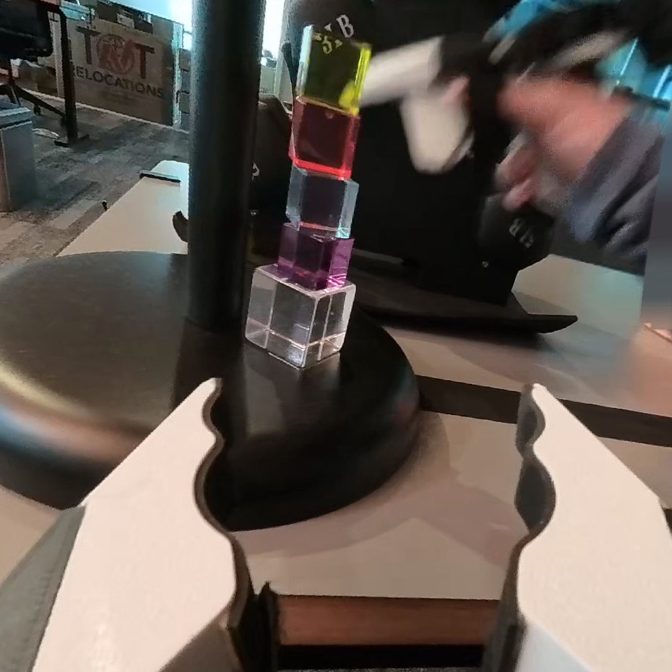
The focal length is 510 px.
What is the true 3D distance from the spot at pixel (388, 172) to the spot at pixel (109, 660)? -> 18.7 in
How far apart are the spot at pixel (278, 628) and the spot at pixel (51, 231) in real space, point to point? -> 106.8 in
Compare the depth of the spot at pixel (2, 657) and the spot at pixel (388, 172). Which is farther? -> the spot at pixel (388, 172)
